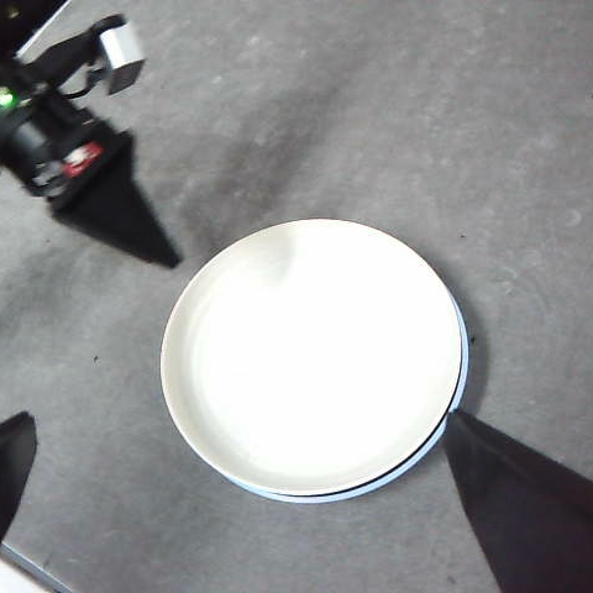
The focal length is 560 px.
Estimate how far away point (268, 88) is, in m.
0.60
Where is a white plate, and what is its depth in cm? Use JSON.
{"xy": [310, 351], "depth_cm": 40.2}
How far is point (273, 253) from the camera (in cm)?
43.8
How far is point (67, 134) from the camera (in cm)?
31.0
